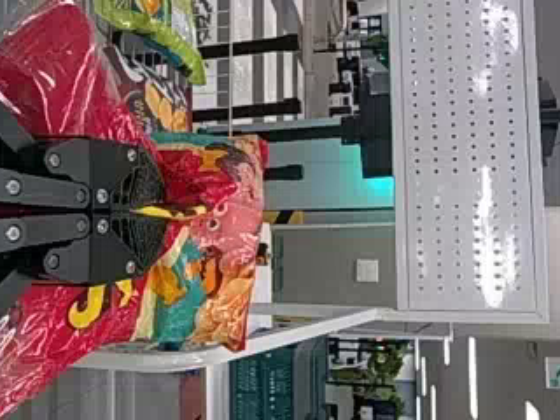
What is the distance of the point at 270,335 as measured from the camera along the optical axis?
39.1 centimetres

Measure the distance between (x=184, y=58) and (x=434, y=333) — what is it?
5.727ft

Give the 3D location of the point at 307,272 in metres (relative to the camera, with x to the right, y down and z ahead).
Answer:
(0.156, 0.353, 2.151)

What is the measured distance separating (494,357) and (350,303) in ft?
4.159

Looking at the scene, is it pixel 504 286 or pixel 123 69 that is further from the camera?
pixel 504 286

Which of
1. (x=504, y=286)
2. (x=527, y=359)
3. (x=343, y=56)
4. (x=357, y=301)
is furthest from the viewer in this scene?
(x=343, y=56)

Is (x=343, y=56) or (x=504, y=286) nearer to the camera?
(x=504, y=286)

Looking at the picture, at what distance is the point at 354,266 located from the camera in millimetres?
2077

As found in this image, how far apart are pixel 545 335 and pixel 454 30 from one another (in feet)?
5.912

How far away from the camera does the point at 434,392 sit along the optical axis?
2.760 metres

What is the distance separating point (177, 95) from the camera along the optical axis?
52.2 cm

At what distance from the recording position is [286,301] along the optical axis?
2.174m

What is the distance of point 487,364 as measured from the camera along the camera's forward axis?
2.536m

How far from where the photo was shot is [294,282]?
216.7cm

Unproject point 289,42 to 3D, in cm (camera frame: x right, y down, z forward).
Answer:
(4.8, -80.4, 181.4)

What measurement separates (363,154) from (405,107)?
962mm

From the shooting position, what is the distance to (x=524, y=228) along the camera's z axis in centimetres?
49.2

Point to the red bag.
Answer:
(217, 217)
